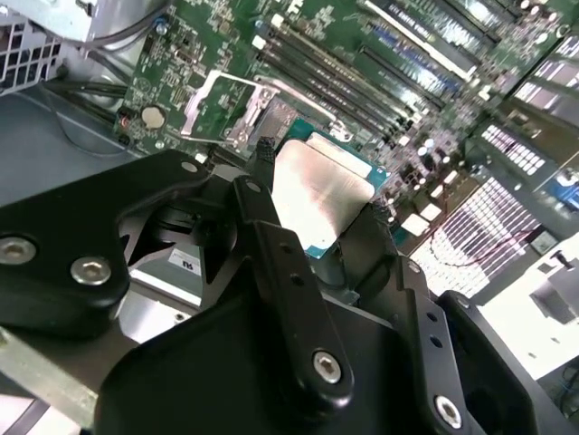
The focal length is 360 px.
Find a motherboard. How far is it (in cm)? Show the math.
Position in the image: (396, 77)
Edge pixels: (124, 101), (500, 101)
Size in pixels = 500 - 124 = 376 px
Real size ≈ 30.9 cm
Distance = focal length * real size / size in pixels = 360 * 30.9 / 376 = 29.6 cm
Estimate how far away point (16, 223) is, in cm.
6.5
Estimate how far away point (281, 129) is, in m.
0.331
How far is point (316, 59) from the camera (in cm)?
29.8
